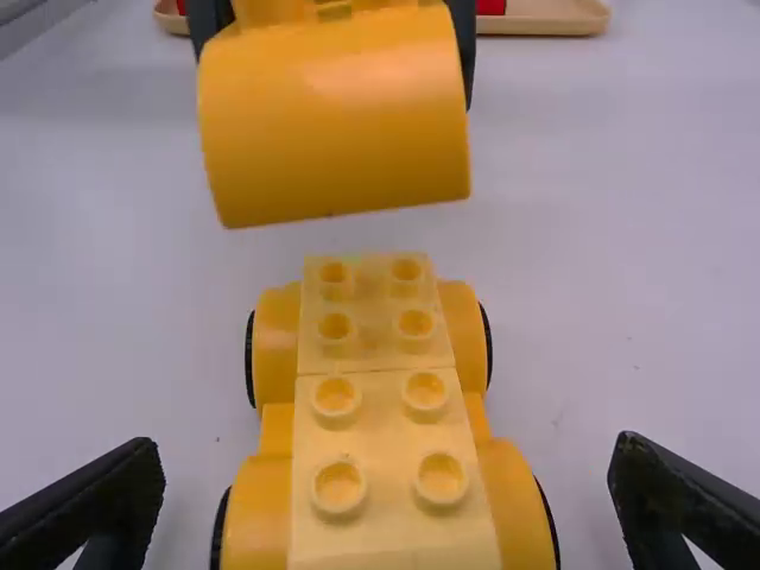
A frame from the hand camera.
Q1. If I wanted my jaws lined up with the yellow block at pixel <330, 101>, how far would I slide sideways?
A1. Left by 7 millimeters.

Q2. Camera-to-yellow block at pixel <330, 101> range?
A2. 54 millimeters.

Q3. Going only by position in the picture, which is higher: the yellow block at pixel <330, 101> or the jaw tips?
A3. The yellow block at pixel <330, 101>.

